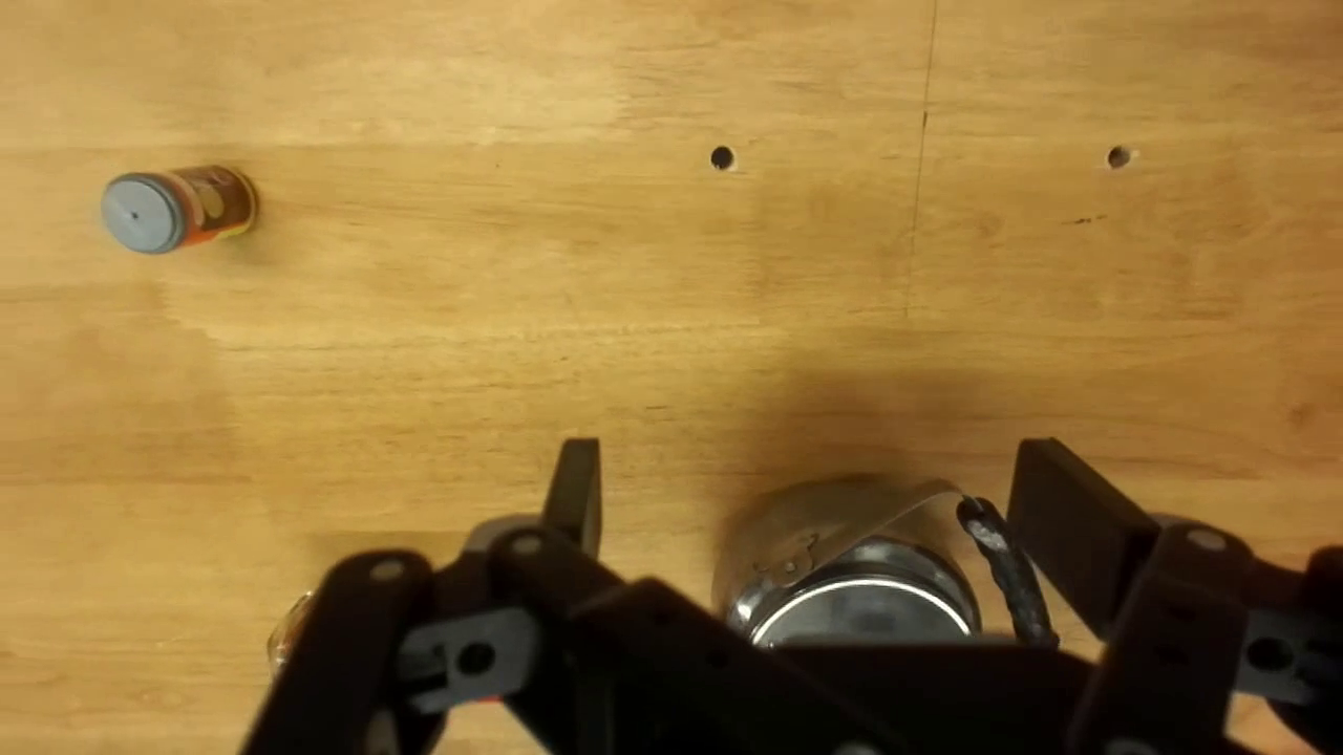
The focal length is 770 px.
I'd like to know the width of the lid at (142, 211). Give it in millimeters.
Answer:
Roughly 29 mm.
